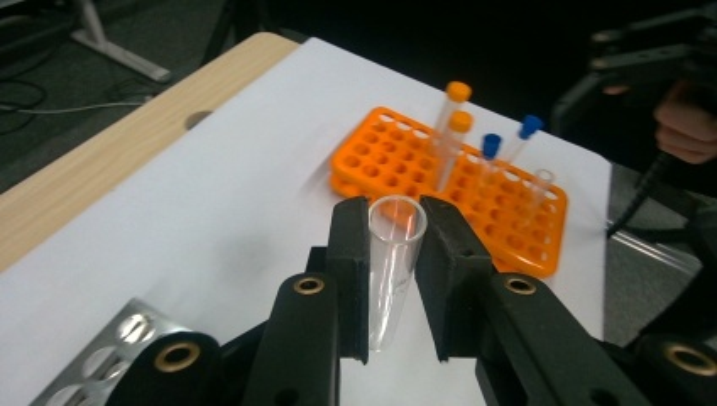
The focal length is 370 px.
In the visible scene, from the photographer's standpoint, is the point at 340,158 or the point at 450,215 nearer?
the point at 450,215

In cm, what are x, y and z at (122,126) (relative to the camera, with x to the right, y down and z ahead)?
(-29.3, -9.5, 45.5)

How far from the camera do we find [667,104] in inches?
10.43

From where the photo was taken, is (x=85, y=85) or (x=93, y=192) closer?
(x=93, y=192)

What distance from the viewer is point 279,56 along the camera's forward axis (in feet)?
1.962

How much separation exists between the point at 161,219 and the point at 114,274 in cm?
6.6

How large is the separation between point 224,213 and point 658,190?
5.647 ft

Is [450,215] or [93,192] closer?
[450,215]

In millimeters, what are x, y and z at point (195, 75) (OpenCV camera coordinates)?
(-238, -187, 536)

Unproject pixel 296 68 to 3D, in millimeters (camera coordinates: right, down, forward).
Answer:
(-90, -201, 548)

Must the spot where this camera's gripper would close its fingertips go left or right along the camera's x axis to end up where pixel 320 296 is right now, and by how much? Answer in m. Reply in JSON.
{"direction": "left", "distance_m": 0.018}

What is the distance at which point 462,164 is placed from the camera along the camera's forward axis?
404 mm

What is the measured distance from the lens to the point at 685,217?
1436mm

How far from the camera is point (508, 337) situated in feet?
0.201

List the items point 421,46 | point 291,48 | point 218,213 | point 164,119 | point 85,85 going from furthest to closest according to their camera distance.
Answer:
point 85,85 → point 421,46 → point 291,48 → point 164,119 → point 218,213

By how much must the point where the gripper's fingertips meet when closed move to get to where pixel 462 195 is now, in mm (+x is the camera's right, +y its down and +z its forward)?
(98, -14, 265)

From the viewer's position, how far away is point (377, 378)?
0.990 ft

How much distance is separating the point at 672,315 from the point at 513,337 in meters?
0.620

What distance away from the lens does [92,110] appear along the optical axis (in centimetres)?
133.5

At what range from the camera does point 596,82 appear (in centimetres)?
23.3

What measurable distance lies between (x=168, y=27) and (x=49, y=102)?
0.646 metres

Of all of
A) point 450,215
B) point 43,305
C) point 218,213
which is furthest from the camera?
point 218,213

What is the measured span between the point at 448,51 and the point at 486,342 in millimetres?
1110

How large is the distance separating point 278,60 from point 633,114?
1223mm

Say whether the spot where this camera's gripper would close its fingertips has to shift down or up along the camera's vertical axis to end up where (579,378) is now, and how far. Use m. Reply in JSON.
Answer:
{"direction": "down", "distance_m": 0.017}

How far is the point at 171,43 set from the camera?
5.416ft

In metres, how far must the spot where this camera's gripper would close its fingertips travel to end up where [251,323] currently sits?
0.244
